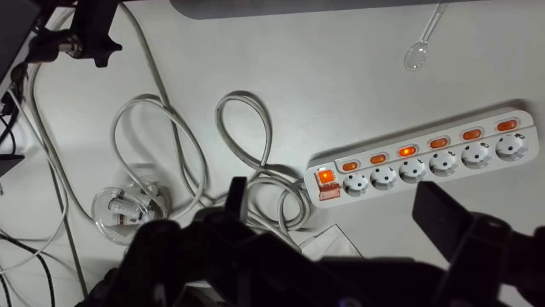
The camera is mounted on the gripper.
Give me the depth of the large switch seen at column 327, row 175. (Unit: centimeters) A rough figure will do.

49

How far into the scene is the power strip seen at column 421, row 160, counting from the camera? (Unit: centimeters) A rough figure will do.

45

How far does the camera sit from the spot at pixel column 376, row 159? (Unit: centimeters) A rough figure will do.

46

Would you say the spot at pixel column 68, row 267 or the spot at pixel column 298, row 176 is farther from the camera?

spot at pixel column 68, row 267

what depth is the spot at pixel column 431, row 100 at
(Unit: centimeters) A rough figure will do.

46

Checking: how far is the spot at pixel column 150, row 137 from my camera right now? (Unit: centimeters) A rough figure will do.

57

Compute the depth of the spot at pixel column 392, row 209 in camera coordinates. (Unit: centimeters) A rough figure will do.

52

